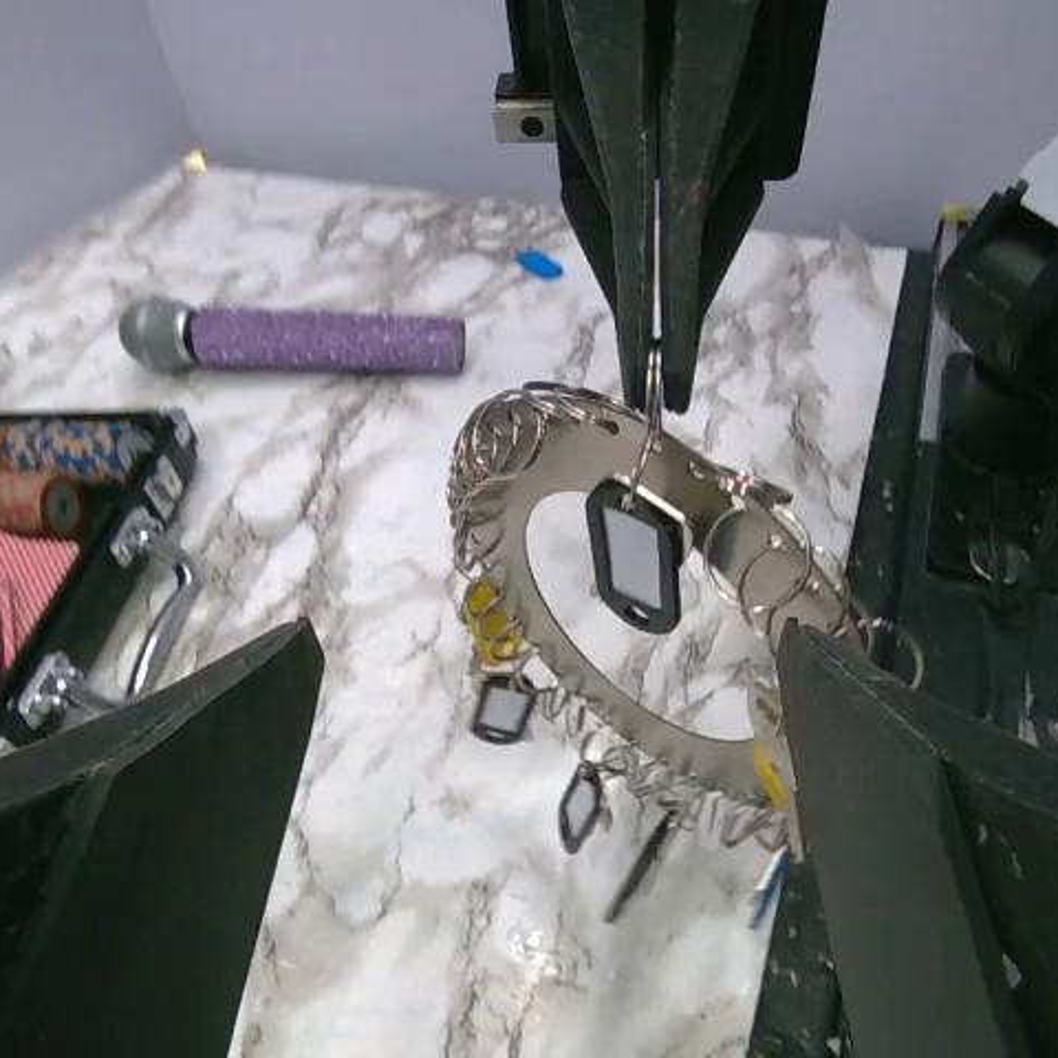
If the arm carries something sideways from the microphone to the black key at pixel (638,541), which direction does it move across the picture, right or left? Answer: right
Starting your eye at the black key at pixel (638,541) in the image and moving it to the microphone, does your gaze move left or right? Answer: left
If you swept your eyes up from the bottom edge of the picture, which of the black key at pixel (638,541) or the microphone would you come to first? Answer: the black key
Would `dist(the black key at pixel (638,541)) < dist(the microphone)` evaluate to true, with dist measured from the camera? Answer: yes
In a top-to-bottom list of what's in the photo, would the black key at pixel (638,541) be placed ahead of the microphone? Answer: no
